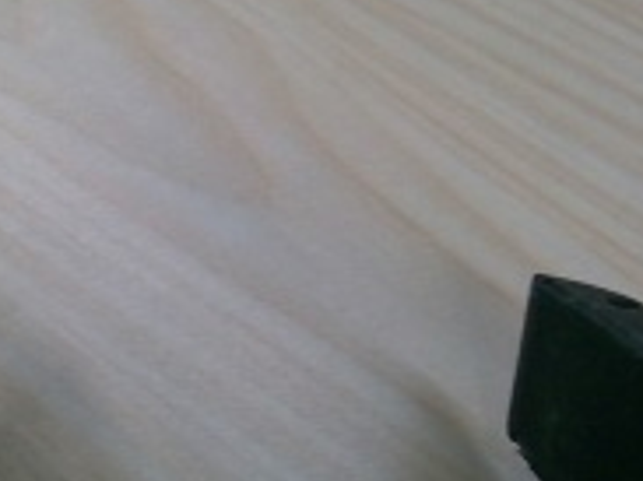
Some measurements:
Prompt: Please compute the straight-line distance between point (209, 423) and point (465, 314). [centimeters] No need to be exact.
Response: ~4 cm.

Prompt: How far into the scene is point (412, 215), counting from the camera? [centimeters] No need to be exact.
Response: ~13 cm.

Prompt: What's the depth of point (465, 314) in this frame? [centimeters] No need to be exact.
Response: ~13 cm.

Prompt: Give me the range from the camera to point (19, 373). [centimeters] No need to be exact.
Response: ~11 cm.

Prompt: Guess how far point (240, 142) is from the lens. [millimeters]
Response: ~135 mm.

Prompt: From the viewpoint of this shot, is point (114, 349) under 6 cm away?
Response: No.

